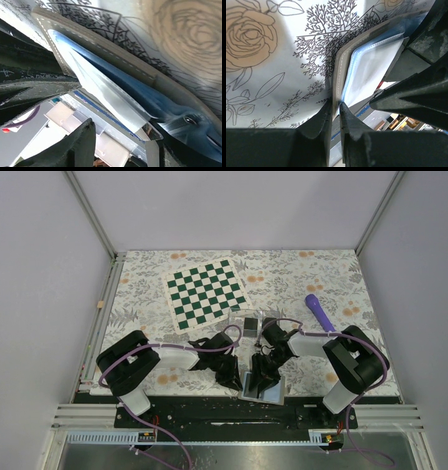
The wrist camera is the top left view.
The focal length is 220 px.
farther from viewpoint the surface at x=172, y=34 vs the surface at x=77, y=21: the surface at x=77, y=21
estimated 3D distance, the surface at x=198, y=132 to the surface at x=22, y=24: 15 cm
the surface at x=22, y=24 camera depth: 17 cm
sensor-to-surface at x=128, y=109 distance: 11 cm
